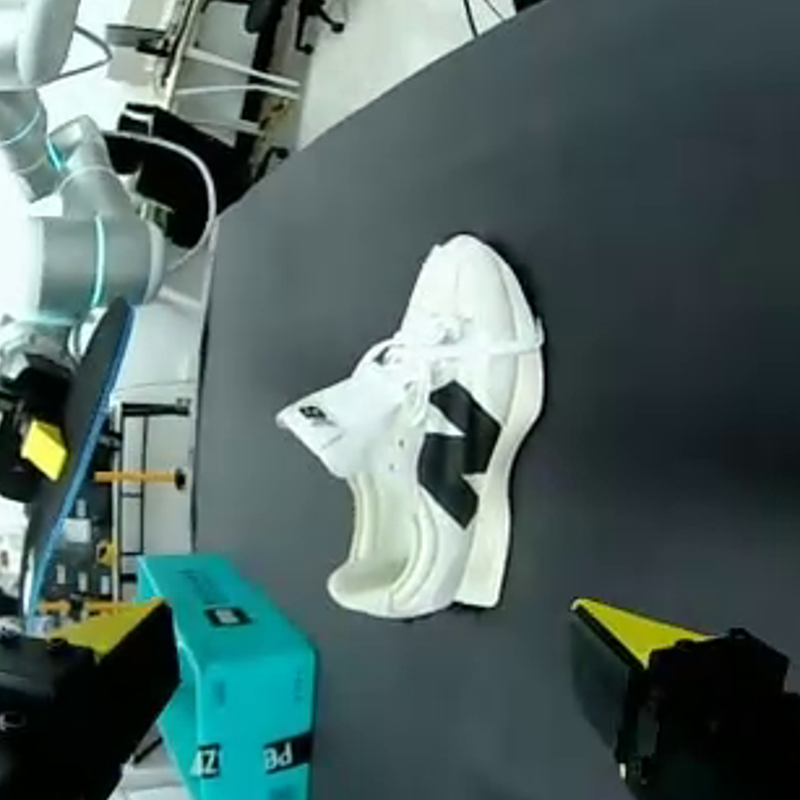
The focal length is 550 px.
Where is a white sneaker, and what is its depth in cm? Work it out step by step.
Location: (423, 428)
Endpoints: (365, 610), (446, 244)
Size in the image = sqrt((446 - 365)**2 + (610 - 244)**2) = 375 px
Actual size ~ 27.2 cm
Depth = focal length * actual size / size in the image = 550 * 27.2 / 375 = 39.9 cm
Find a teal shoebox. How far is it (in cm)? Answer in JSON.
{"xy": [238, 712], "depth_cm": 57.9}
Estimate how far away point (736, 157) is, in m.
0.255
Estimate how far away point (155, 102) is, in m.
2.949
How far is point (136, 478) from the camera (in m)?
2.508
